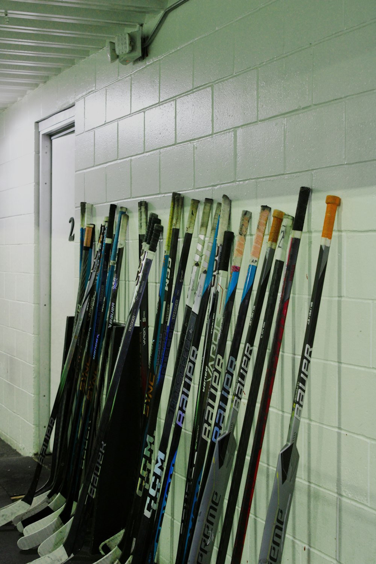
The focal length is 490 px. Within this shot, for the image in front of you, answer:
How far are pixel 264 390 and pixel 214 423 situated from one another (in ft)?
0.75

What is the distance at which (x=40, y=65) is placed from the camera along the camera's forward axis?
296 cm

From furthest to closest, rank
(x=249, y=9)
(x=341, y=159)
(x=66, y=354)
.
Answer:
(x=66, y=354) > (x=249, y=9) > (x=341, y=159)

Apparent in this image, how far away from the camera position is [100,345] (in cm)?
257

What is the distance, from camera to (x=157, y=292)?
234 centimetres

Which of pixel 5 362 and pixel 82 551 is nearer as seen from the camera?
pixel 82 551

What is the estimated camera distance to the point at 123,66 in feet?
8.31

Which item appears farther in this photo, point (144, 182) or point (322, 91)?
point (144, 182)

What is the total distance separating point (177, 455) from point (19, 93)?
279cm

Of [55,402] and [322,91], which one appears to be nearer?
[322,91]

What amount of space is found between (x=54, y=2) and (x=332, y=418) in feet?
6.62

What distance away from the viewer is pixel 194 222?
82.4 inches

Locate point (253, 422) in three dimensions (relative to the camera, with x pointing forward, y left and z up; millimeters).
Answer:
(1851, -247, -527)

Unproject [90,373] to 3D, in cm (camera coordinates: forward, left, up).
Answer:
(256, 50, -47)

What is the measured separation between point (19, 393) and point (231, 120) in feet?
8.86

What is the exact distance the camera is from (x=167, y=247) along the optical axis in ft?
7.15

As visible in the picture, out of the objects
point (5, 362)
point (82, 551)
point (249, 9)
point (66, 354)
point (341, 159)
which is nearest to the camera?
point (341, 159)

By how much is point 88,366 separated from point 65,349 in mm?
272

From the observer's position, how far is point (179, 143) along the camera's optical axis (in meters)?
2.17

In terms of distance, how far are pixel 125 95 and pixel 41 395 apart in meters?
2.13

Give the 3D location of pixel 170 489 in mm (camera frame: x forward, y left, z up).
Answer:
(2230, 79, -936)

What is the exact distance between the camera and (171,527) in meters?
2.20

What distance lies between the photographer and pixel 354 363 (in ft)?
4.94
